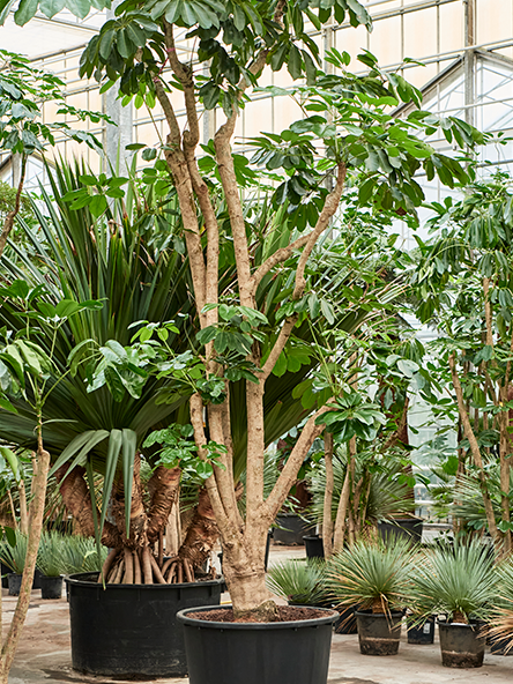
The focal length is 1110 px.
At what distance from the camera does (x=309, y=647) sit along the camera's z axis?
367 centimetres

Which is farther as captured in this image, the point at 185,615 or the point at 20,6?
the point at 185,615

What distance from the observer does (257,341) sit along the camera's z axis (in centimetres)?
386

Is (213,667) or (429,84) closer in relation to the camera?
(213,667)

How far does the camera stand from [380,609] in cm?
559

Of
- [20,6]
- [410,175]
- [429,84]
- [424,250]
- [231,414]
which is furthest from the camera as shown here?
[429,84]

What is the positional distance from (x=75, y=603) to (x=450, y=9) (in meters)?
9.12

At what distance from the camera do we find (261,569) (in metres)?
3.79

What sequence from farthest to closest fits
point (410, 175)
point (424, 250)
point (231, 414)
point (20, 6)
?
1. point (424, 250)
2. point (231, 414)
3. point (410, 175)
4. point (20, 6)

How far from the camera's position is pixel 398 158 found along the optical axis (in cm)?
331

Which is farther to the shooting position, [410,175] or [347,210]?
[347,210]

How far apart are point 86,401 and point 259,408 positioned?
80 cm

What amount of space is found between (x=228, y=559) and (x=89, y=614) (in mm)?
1301

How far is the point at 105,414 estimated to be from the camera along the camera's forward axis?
14.0ft

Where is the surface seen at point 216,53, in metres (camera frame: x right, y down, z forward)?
(-0.12, -0.88, 3.36)

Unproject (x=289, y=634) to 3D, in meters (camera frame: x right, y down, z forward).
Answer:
(0.11, 0.95, 3.63)

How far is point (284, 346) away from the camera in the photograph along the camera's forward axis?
3.82m

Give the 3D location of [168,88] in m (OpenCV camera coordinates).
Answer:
(-0.29, -0.83, 3.59)

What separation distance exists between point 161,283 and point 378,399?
53.2 inches

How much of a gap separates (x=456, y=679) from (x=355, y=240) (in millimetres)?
1984

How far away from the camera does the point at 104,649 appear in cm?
482

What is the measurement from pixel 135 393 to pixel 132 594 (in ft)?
5.15

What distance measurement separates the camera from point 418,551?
6.24m
